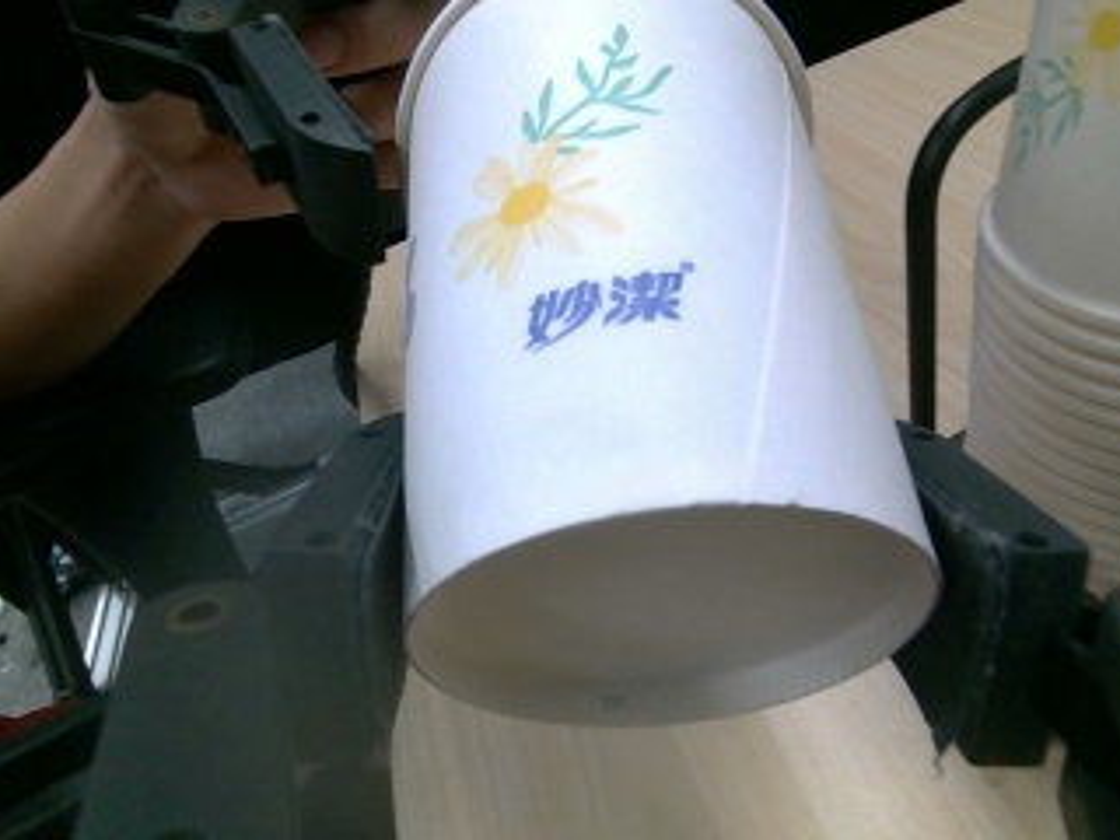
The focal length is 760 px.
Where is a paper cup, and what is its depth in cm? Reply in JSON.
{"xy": [677, 568], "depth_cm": 6.4}
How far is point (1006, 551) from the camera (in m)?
0.07
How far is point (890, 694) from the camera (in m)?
0.20
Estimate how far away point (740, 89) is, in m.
0.08
